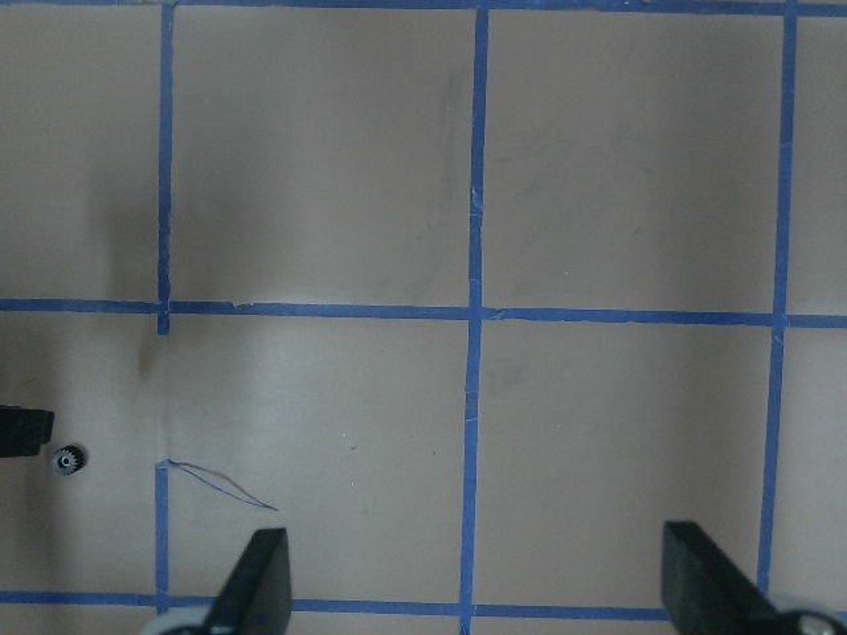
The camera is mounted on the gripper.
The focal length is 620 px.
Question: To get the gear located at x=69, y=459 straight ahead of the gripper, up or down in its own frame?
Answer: down

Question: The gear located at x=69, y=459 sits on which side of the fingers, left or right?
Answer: left

